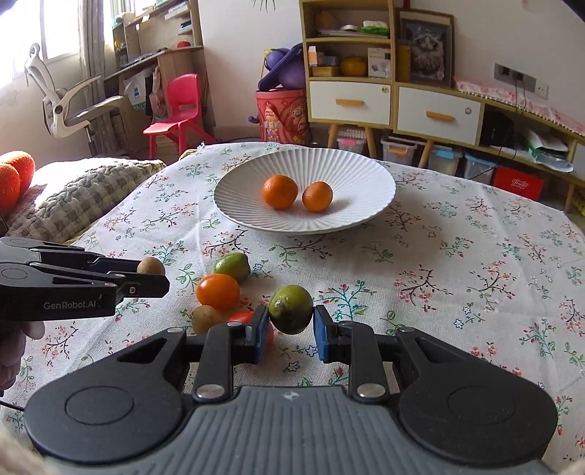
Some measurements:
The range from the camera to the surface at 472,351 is 16.6 cm.
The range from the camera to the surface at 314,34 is 93.4 cm.
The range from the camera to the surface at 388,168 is 40.6 cm.
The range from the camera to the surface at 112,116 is 156.7 cm.
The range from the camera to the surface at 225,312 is 21.4 cm.
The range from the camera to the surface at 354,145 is 118.2 cm.
